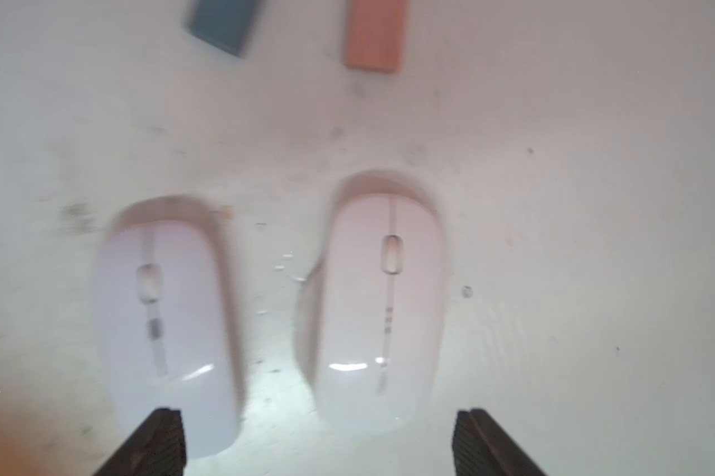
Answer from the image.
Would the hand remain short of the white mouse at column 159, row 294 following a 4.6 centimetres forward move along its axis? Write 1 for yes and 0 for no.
1
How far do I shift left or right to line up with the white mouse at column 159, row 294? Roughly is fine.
Left 8 centimetres.
